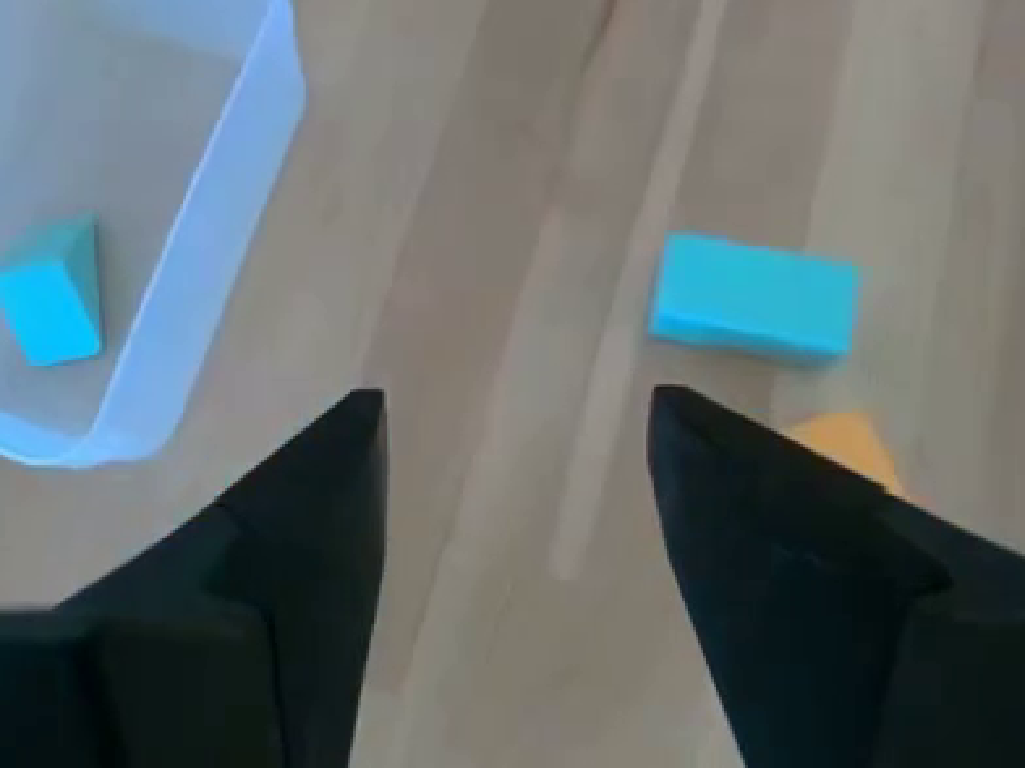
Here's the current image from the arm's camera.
the mint block at (756, 299) - width: 3.4cm
longest side of the mint block at (756, 299): 6.4cm
viewer distance to the mint block at (756, 299): 27.9cm
